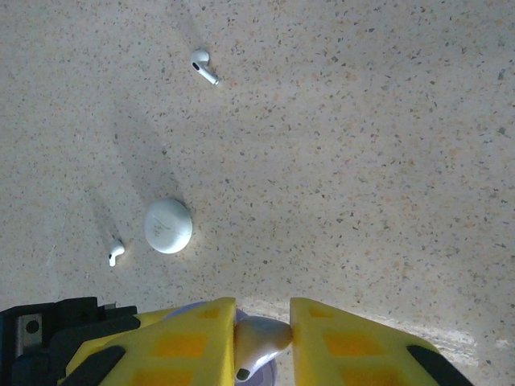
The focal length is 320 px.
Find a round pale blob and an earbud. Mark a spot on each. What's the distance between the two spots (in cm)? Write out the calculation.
Round pale blob: pixel (169, 227), depth ≈ 27.2 cm
Earbud: pixel (199, 59), depth ≈ 25.3 cm
Difference across the image ≈ 14.0 cm
Depth difference = 27.2 − 25.3 = 1.9 cm
Total distance = √(difference across the image² + depth difference²) = √(14.0² + 1.9²) = 14.1 cm
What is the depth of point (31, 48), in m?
0.359
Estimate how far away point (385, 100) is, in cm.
20.7
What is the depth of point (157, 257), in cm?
31.0
